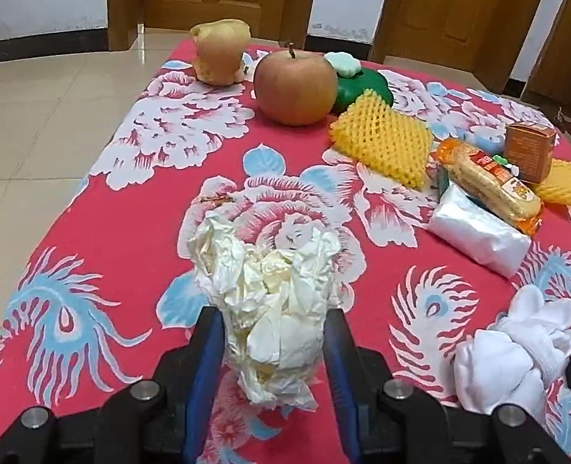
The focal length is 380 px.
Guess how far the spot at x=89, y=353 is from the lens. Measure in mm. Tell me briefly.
From the lens, the spot at x=89, y=353 is about 158 millimeters away.
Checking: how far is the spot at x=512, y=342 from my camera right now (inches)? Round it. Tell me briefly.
The camera sees the spot at x=512, y=342 at a depth of 6 inches.
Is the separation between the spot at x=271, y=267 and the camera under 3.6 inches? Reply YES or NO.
NO
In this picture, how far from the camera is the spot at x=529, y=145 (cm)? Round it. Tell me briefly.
Measured from the camera, the spot at x=529, y=145 is 29 centimeters away.
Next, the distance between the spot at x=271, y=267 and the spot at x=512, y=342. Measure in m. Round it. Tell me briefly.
The real-world distance between the spot at x=271, y=267 and the spot at x=512, y=342 is approximately 0.13 meters.
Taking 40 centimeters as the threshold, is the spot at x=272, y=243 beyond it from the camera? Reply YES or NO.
NO
